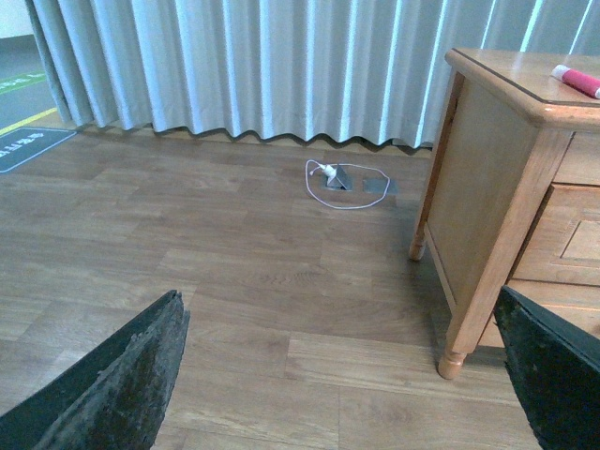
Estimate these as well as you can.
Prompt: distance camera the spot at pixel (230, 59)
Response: 1499 mm

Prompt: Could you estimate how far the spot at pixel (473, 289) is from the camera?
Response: 574 mm

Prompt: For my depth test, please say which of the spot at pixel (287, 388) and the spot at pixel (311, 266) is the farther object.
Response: the spot at pixel (311, 266)

